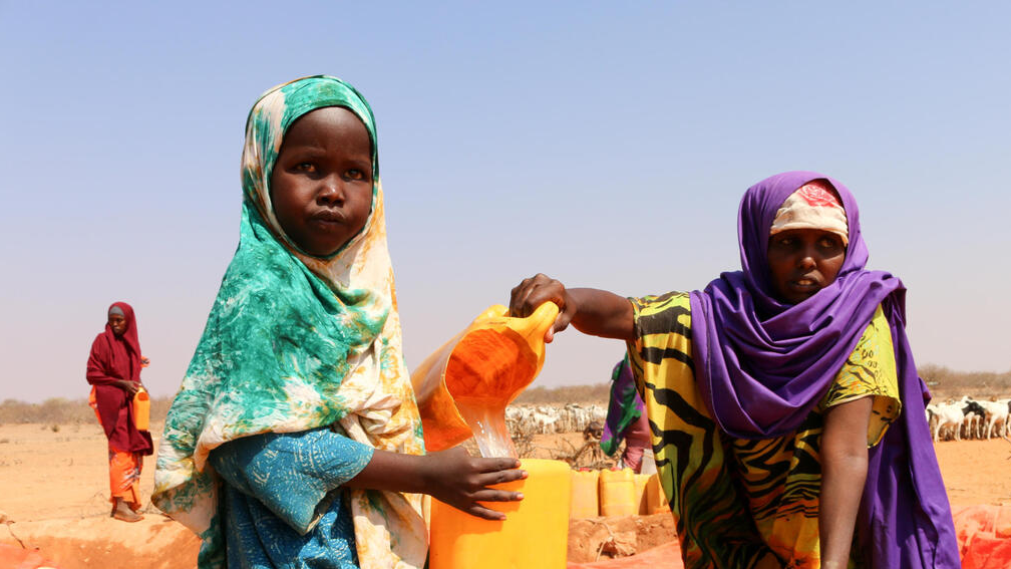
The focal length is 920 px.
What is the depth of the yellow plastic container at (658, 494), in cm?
808.6
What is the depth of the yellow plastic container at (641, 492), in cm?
839.1
